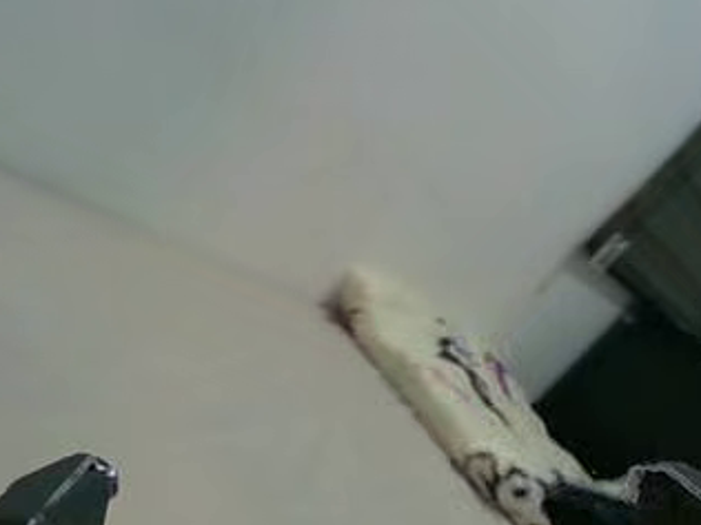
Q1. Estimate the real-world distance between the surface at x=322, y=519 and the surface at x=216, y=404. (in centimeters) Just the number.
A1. 15.7

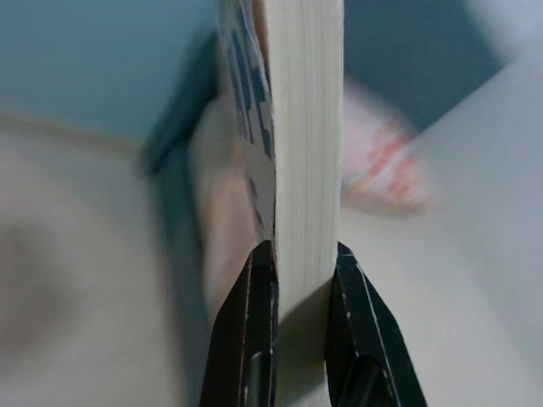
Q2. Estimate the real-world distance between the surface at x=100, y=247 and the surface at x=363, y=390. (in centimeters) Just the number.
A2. 93.3

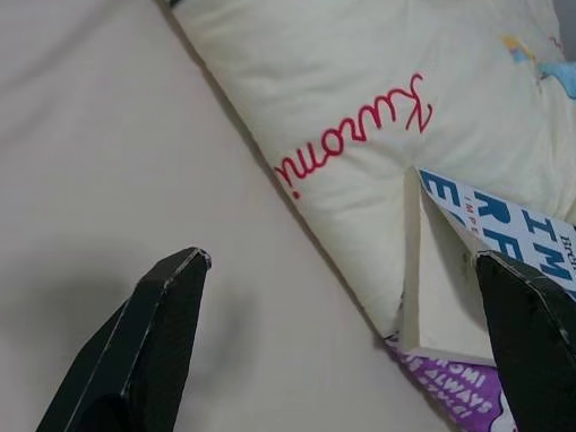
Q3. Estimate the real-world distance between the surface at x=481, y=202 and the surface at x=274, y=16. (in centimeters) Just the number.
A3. 23.0

